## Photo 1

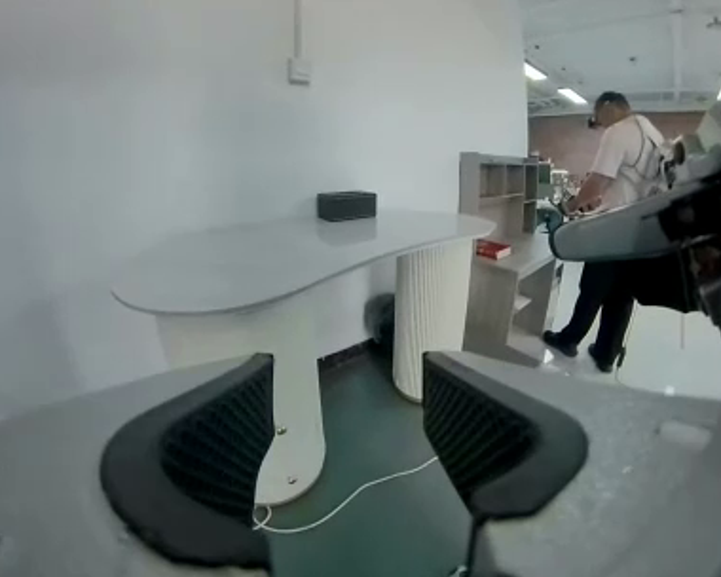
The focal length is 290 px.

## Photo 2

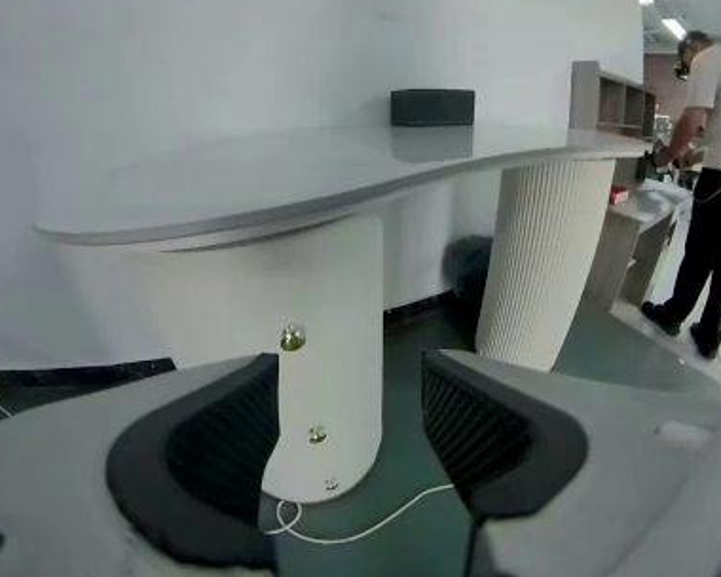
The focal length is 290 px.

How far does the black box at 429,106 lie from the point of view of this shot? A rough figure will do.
approx. 627 millimetres
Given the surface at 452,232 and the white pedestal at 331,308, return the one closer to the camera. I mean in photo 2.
the white pedestal at 331,308
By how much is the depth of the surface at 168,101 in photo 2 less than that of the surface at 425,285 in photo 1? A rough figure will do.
516 millimetres
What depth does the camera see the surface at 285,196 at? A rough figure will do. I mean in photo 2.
approx. 180 millimetres
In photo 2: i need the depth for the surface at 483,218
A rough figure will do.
approx. 1063 millimetres
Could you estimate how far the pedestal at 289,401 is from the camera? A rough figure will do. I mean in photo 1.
approx. 698 millimetres
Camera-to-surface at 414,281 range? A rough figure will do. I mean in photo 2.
approx. 1104 millimetres
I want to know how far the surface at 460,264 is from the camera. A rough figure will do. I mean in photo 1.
approx. 1013 millimetres
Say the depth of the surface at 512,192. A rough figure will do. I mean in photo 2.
approx. 643 millimetres
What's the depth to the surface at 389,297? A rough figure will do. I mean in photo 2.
approx. 1099 millimetres
